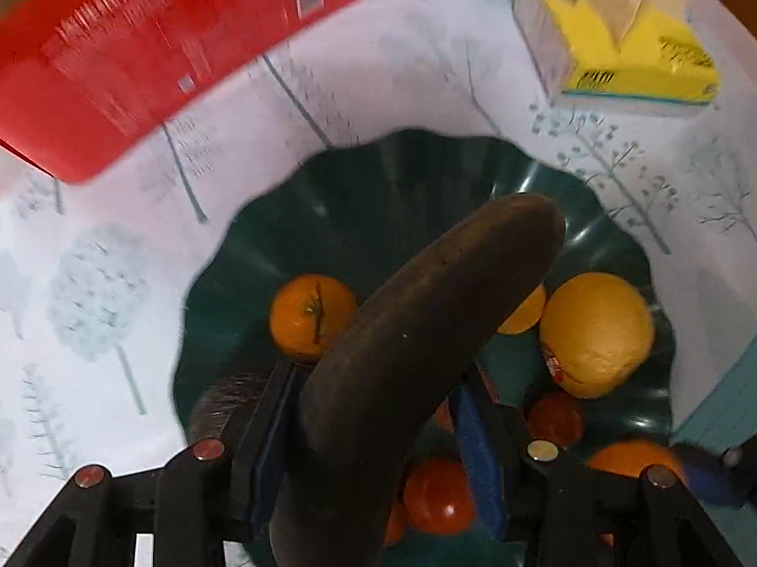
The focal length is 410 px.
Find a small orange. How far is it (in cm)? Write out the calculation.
Pixel: (306, 313)
Edges: (279, 349), (336, 279)
Size in the image = √((336 - 279)² + (349 - 279)²) = 90 px
True size ≈ 3.8 cm
Distance = focal length × true size / size in the image = 410 × 3.8 / 90 = 17.3 cm
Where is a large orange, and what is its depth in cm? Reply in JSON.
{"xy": [595, 334], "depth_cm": 14.4}
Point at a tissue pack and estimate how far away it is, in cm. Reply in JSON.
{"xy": [626, 47], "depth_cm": 18.2}
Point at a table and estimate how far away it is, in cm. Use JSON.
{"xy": [34, 322], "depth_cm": 20.9}
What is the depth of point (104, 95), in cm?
18.1
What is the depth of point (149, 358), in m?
0.20
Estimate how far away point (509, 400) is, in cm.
18.0
